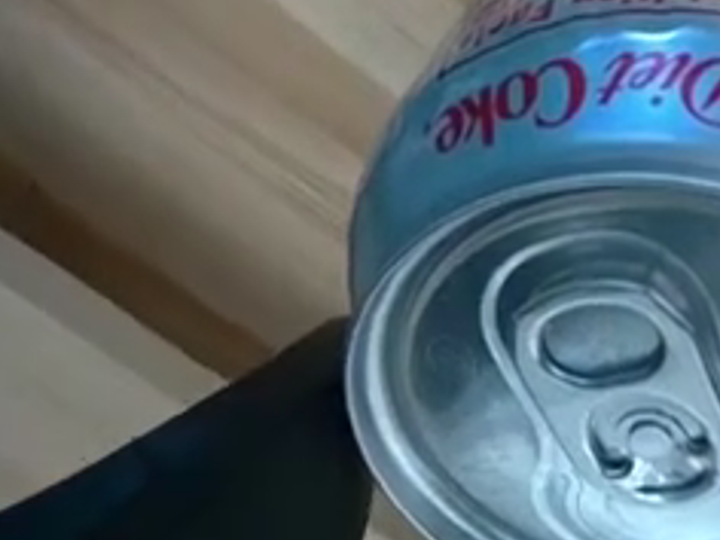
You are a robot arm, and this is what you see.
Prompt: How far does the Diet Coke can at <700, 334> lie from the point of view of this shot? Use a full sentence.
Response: The estimated depth of the Diet Coke can at <700, 334> from the camera is 8.4 centimeters.

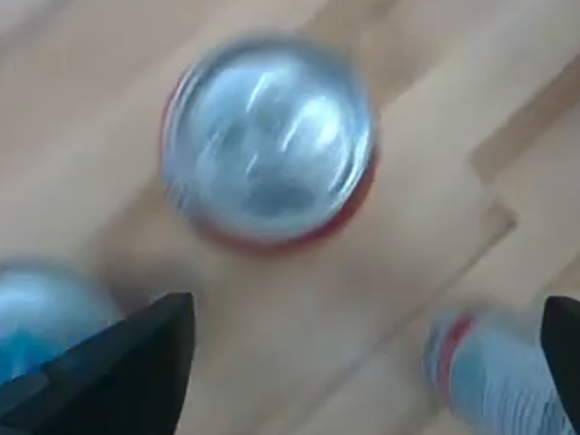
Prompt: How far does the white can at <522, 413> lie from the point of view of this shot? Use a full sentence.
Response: The estimated depth of the white can at <522, 413> from the camera is 16.0 centimeters.

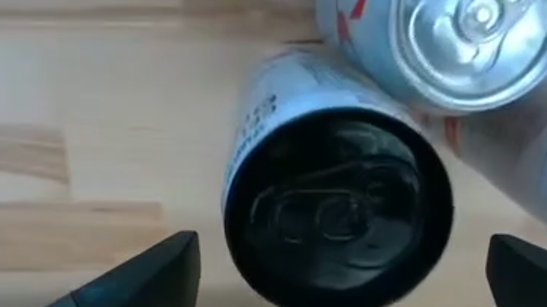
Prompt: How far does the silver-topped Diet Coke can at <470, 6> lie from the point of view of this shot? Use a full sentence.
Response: The estimated depth of the silver-topped Diet Coke can at <470, 6> from the camera is 13.1 centimeters.

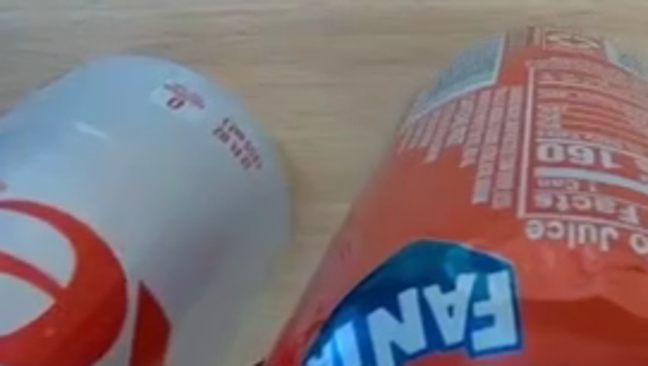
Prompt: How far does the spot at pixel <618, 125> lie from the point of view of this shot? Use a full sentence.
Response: The estimated depth of the spot at pixel <618, 125> from the camera is 9.8 centimeters.

